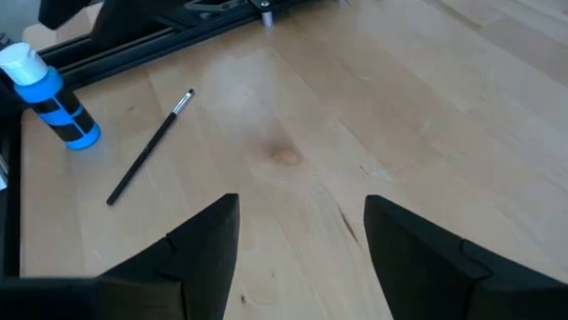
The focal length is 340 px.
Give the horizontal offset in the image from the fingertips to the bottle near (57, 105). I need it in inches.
left 7.6 inches
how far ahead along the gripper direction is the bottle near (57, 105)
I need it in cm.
roughly 18.3 centimetres
